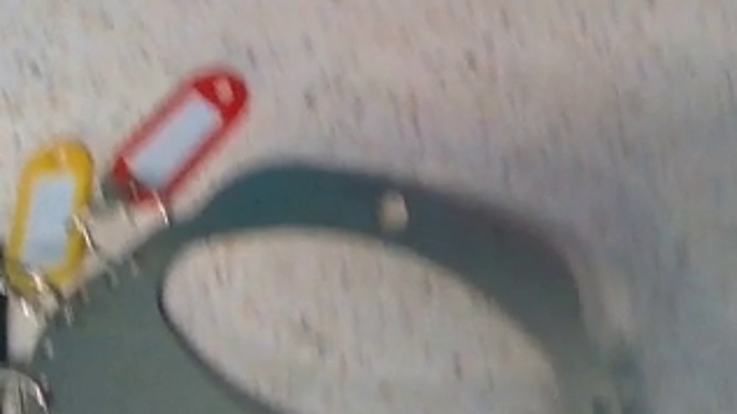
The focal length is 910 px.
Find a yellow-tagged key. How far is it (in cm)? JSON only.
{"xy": [54, 189], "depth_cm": 27.6}
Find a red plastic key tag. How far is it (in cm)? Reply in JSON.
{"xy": [203, 108], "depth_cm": 27.4}
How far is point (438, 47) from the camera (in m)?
0.26
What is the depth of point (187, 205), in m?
0.26
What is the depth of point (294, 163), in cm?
26.0
